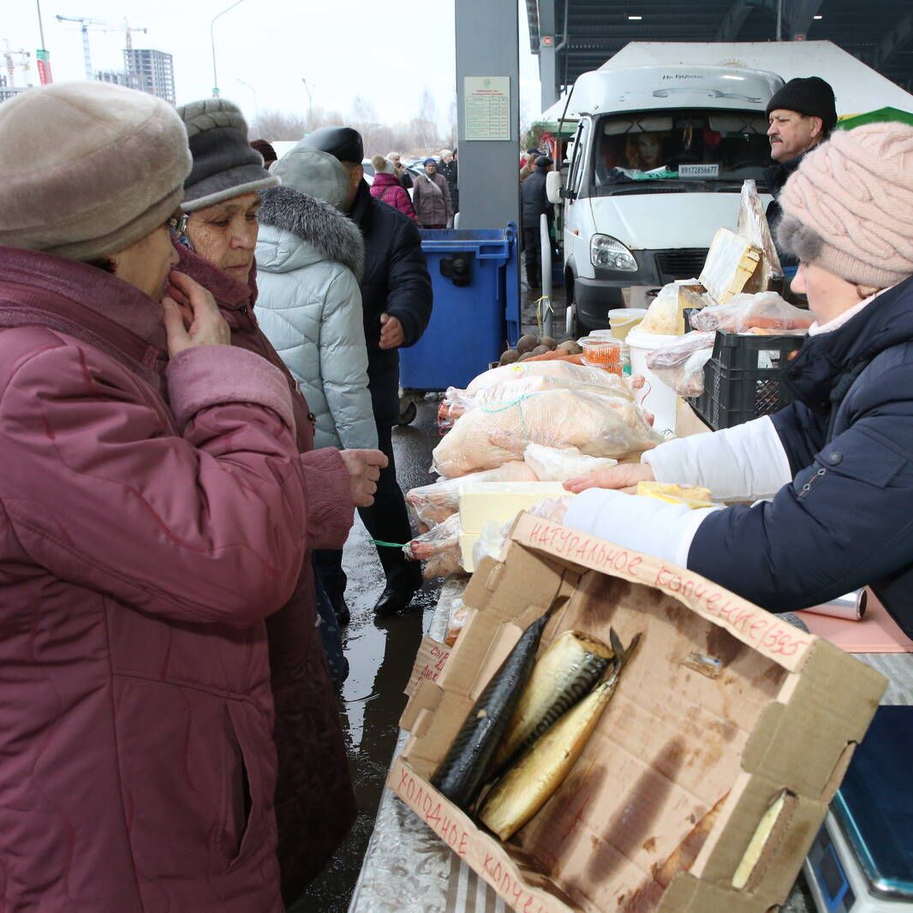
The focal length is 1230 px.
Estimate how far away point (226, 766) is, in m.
1.327
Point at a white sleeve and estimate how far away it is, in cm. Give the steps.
Position in the image: (726, 461)
Edges: (641, 461), (788, 461)
Span in pixels = 788 - 641 = 147 px
True span ≈ 20.8 cm
Distance = focal length × true span / span in pixels = 1230 × 20.8 / 147 = 174.0 cm
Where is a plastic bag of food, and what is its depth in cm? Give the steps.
Position in the image: (545, 428)
Edges: (438, 444), (646, 420)
Span in pixels = √((646 - 438)² + (444 - 420)²) = 209 px
True span ≈ 38.4 cm
Distance = focal length × true span / span in pixels = 1230 × 38.4 / 209 = 226.0 cm
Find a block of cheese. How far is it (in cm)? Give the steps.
Position in the image: (498, 509)
Edges: (461, 529), (559, 483)
Span in pixels = √((559 - 461)² + (529 - 483)²) = 108 px
True span ≈ 17.2 cm
Distance = focal length × true span / span in pixels = 1230 × 17.2 / 108 = 195.9 cm
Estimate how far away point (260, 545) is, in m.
1.252
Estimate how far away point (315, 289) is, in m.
2.484
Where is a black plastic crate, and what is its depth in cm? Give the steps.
Position in the image: (744, 378)
Edges: (701, 418), (802, 336)
Span in pixels = √((802 - 701)² + (418 - 336)²) = 130 px
True span ≈ 23.7 cm
Distance = focal length × true span / span in pixels = 1230 × 23.7 / 130 = 224.2 cm
